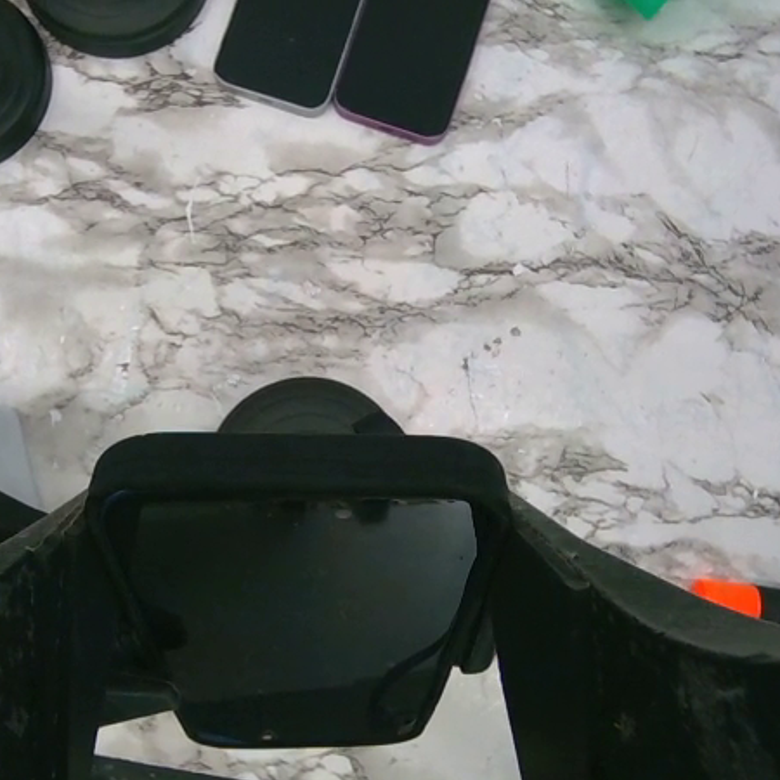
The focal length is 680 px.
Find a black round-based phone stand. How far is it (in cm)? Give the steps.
Pixel: (106, 26)
Edges: (44, 26), (188, 26)
Span in the image = 188 - 44 = 144 px
True span ~ 8.3 cm
Distance from the camera = focal length * true span / span in the image = 680 * 8.3 / 144 = 39.2 cm
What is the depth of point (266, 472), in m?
0.107
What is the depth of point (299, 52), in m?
0.394
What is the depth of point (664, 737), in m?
0.064
